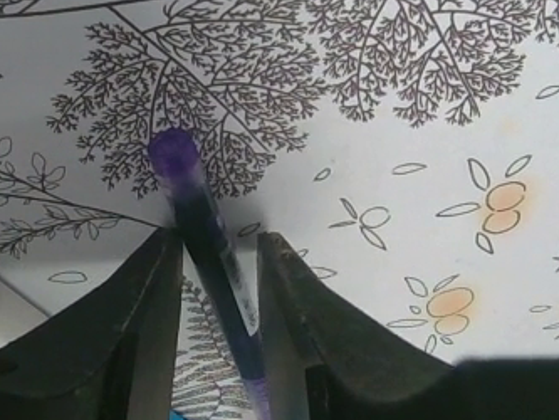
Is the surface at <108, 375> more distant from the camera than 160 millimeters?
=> nope
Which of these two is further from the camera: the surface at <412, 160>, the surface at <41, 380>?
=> the surface at <412, 160>
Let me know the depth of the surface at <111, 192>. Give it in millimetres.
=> ~138 millimeters
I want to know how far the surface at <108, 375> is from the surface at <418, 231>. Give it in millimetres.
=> ~105 millimeters
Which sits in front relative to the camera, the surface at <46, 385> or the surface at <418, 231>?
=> the surface at <46, 385>
